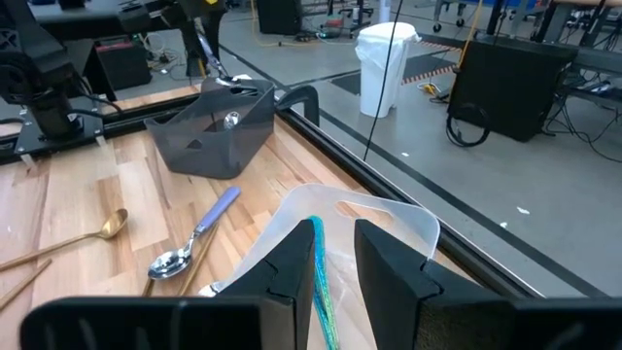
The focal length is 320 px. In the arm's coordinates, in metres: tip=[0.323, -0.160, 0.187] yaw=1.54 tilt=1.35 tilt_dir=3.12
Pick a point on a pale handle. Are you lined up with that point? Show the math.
Pale handle: pixel (29, 258)
Where the gripper would land if lowered vertically: below the image
Gap right in the image ≈ -0.328 m
Gap up in the image ≈ 0.157 m
Image right, in the arm's axes = (cos(yaw), sin(yaw)) = (cos(1.54), sin(1.54)) = (0.031, 1.000)
Image up, in the arm's axes = (-sin(yaw), cos(yaw)) = (-1.000, 0.031)
Move = gap right · image right + gap up · image up = -0.328 · (0.031, 1.000) + 0.157 · (-1.000, 0.031) = (-0.167, -0.323) m
Goal = tip + move = (0.323, -0.160) + (-0.167, -0.323) = (0.156, -0.483) m
Distance to move = √((-0.167)² + (-0.323)²) = 0.364 m
Lined up (within 0.02 m)? 0.364 ≥ 0.02, so no
